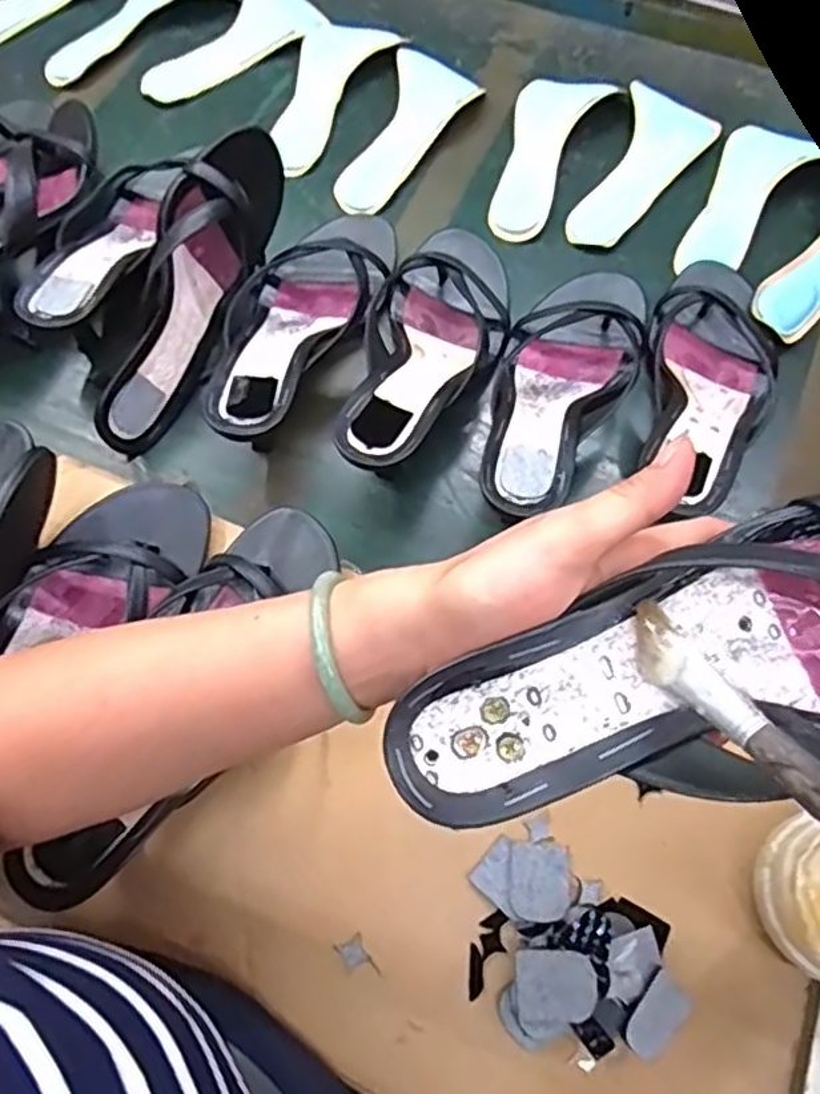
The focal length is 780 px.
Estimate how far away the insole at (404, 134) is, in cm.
65.4
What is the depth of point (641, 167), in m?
0.641
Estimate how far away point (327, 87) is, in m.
0.674
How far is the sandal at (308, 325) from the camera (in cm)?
55.8
